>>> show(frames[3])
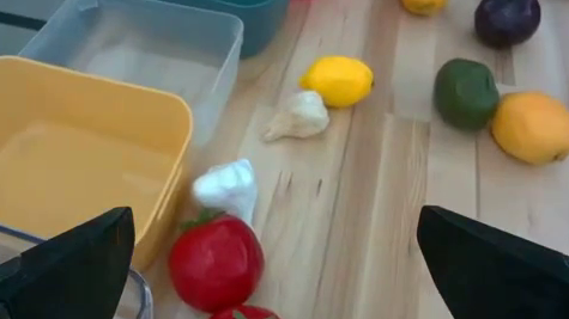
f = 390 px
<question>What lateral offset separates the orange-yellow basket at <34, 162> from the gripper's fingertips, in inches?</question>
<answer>Left 8.1 in</answer>
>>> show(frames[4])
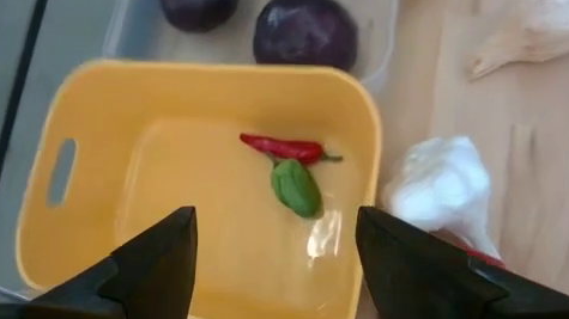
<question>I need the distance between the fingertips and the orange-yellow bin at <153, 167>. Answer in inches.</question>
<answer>8.3 in</answer>
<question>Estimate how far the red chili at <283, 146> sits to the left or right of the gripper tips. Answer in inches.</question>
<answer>Right 0.7 in</answer>
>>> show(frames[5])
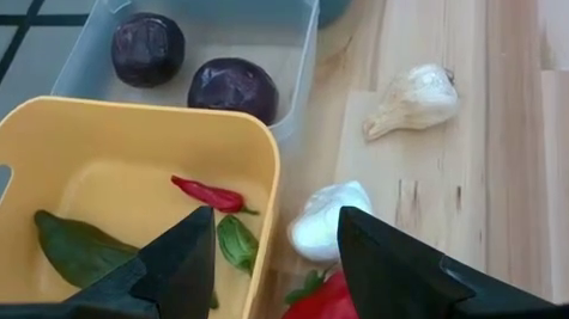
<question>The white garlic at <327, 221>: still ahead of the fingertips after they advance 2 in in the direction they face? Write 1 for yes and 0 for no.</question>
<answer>1</answer>
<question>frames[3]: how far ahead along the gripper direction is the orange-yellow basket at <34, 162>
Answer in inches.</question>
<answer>9.5 in</answer>
